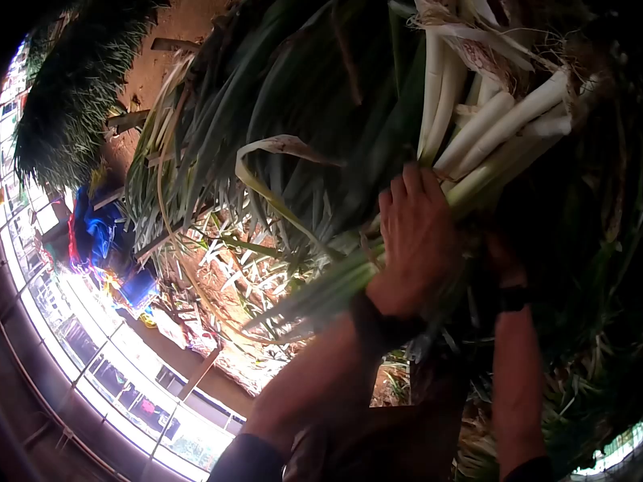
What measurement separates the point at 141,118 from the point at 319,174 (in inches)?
29.54

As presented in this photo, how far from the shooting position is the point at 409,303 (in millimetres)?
233

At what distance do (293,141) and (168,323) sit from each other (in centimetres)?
162.2

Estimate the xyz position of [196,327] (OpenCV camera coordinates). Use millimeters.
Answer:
(-995, 672, 1690)

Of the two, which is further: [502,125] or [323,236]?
[323,236]

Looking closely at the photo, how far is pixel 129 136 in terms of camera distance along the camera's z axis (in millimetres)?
995

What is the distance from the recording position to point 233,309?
1.419m

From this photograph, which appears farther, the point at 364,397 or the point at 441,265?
the point at 364,397

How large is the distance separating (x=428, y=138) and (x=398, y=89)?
0.083m

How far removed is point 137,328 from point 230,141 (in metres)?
2.339

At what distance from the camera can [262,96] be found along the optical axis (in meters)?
0.278

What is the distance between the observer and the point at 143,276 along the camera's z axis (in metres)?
1.382

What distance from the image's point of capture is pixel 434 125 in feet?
0.861

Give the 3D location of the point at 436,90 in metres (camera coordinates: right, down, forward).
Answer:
(0.135, -0.185, 0.235)

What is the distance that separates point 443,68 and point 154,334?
8.160ft

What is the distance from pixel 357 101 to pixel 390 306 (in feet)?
0.905

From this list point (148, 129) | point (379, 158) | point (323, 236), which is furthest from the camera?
point (148, 129)

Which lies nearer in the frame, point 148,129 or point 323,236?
point 323,236

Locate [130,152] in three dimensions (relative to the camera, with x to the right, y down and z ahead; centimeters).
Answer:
(-115.3, -52.7, 107.0)

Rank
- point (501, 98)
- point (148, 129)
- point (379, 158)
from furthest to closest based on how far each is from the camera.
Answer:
point (148, 129) → point (379, 158) → point (501, 98)

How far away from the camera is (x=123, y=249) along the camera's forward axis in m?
1.321

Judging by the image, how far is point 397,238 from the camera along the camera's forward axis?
0.840 ft

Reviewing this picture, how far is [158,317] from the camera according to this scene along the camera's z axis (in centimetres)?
141.4
